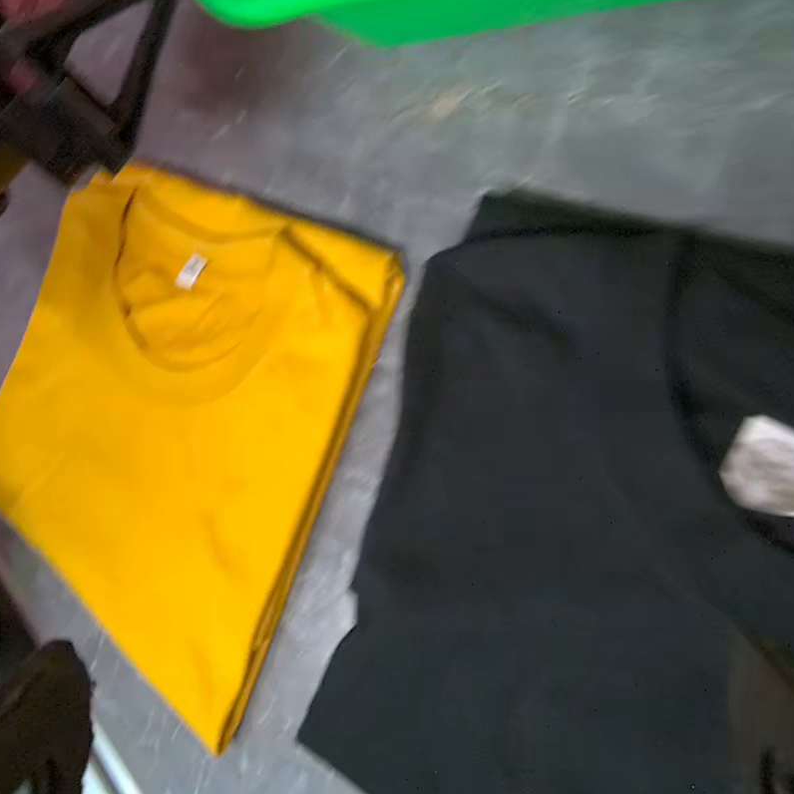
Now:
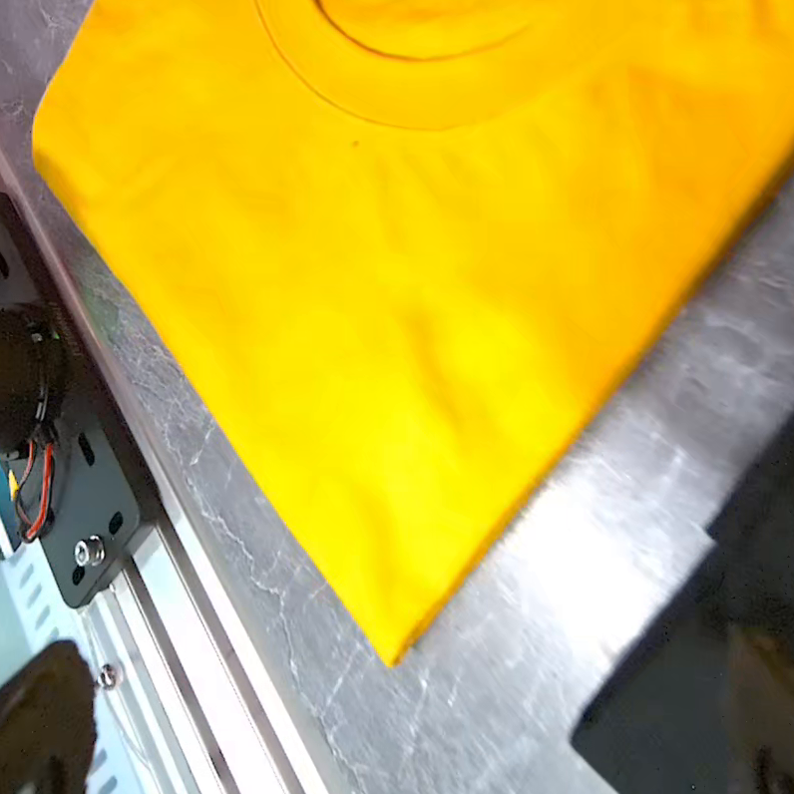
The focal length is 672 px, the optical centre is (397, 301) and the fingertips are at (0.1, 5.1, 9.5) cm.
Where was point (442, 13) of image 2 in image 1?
[202, 340]
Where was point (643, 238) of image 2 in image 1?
[299, 439]
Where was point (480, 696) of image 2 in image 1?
[274, 758]
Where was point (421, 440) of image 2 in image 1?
[214, 591]
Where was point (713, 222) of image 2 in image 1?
[333, 424]
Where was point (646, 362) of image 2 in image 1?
[323, 508]
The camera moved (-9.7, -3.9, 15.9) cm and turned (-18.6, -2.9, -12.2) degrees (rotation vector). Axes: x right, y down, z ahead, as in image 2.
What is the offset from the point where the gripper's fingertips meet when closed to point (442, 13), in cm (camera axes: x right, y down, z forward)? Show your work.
Match in image 1: (202, 340)
Lens distortion: small
With the camera's turn undone = (202, 340) rotated by (18.6, 2.9, 12.2) degrees = (250, 79)
Disparity in x = 250 - 442 = -192 px
Pixels from centre = 250 - 397 = -147 px
Depth = (focal length * move right - pixels from centre * move ahead) / disparity = (672 * (-9.7) - (-147) * 15.9) / (-192) = (-6518.4 - (-2337.3)) / (-192) = -4181.1 / (-192) = 21.8 cm
Right of the camera ≈ 1.5 cm
Down from the camera ≈ -8.7 cm
From the fingertips = (right, down, depth) - fingertips = (1.5, -8.7, 21.8) - (0.1, 5.1, 9.5) = (1.4, -13.8, 12.3) cm
Is that point where the fingertips would close? no
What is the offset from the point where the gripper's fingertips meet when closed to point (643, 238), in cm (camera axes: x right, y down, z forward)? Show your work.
Match in image 1: (299, 439)
Lens distortion: small
With the camera's turn undone = (299, 439) rotated by (18.6, 2.9, 12.2) degrees = (331, 200)
Disparity in x = 331 - 643 = -312 px
Pixels from centre = 331 - 397 = -66 px
Depth = (focal length * move right - pixels from centre * move ahead) / disparity = (672 * (-9.7) - (-66) * 15.9) / (-312) = (-6518.4 - (-1049.4)) / (-312) = -5469 / (-312) = 17.5 cm
Right of the camera = (x - centre x) * depth / focal length = (643 - 397) * 17.5 / 672 = 6.4 cm
Down from the camera = (y - centre y) * depth / focal length = (238 - 301) * 17.5 / 672 = -1.6 cm
From the fingertips = (right, down, depth) - fingertips = (6.4, -1.6, 17.5) - (0.1, 5.1, 9.5) = (6.3, -6.7, 8.0) cm
Is that point where the fingertips would close? no
